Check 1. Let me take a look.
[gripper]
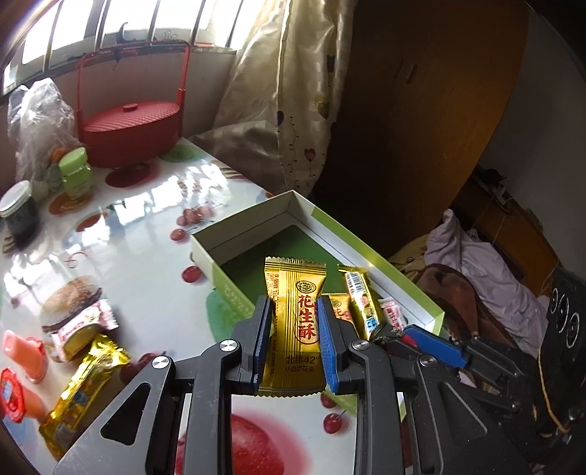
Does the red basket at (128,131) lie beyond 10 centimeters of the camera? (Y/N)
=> Y
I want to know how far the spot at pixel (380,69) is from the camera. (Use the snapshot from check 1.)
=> 58.1 centimeters
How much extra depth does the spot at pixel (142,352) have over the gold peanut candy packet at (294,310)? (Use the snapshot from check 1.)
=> 2.7 centimeters
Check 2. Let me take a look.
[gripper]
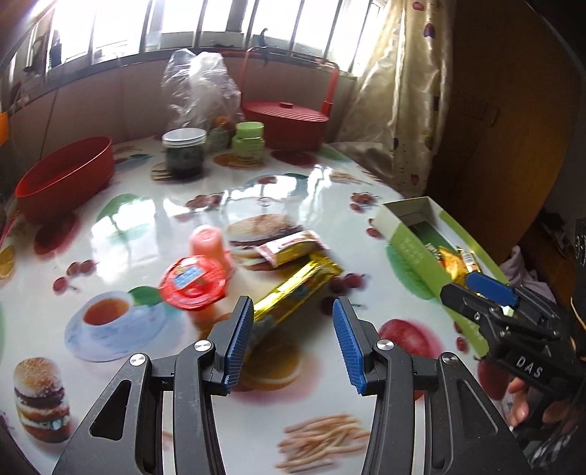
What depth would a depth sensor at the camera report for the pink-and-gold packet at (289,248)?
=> 21.7 centimeters
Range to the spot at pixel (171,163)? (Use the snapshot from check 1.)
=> 33.0 centimeters
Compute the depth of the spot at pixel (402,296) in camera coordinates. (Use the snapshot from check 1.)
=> 23.9 centimeters
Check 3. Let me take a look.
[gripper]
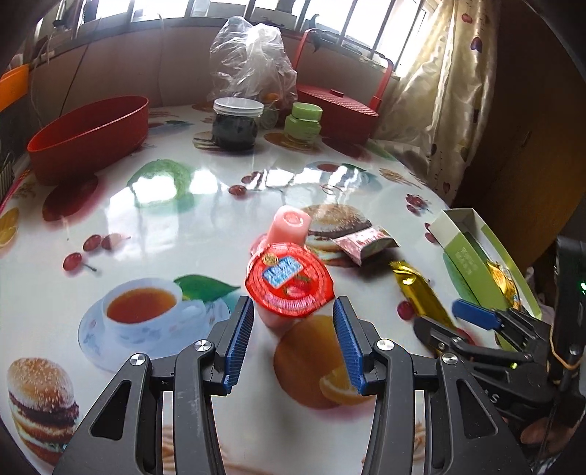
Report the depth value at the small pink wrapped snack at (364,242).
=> 18.8 centimeters
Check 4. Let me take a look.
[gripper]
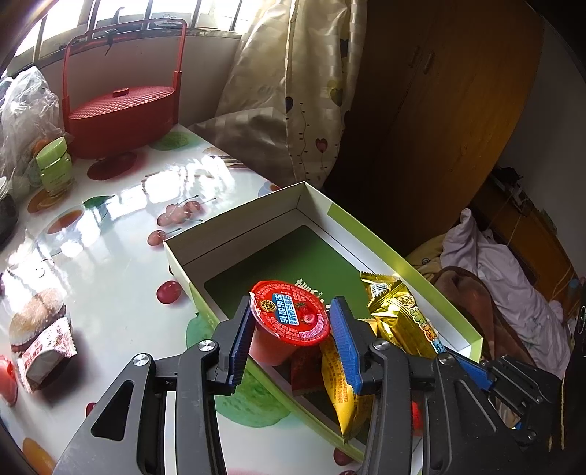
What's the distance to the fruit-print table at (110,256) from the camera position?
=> 14.9 centimeters
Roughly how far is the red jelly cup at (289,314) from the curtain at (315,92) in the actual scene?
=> 57.8 centimeters
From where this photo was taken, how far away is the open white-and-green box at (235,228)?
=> 18.6 centimeters
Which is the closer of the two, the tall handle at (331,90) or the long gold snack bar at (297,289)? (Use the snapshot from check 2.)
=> the long gold snack bar
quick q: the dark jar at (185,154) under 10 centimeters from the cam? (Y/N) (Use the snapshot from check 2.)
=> N
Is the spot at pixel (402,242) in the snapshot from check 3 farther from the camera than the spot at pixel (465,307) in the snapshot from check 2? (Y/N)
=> Y
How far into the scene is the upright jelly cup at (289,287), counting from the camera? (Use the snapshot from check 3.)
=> 11.3 centimeters
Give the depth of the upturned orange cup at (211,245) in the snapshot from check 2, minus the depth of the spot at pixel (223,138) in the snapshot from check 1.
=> -39.3 centimeters
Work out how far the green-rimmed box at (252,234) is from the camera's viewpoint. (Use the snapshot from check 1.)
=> 26.1 centimeters
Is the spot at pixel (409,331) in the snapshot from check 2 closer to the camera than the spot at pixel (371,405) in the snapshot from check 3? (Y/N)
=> N
